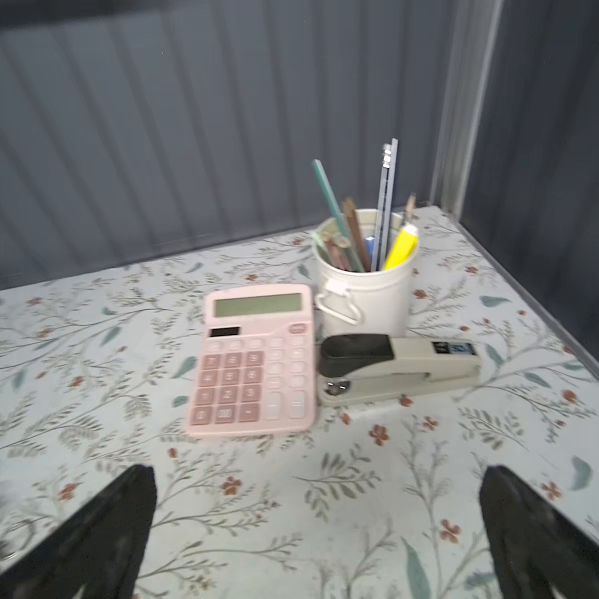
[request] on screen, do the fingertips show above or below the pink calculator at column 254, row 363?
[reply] In the image, the fingertips are below the pink calculator at column 254, row 363.
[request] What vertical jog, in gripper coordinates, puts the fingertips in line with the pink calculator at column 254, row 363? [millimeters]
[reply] Shift 119 millimeters down.
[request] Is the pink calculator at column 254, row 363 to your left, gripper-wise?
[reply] Yes.
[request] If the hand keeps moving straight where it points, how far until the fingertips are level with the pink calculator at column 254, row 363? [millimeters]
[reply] It's 203 millimeters.
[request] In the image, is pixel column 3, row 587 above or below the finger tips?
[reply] In the image, pixel column 3, row 587 is below the finger tips.
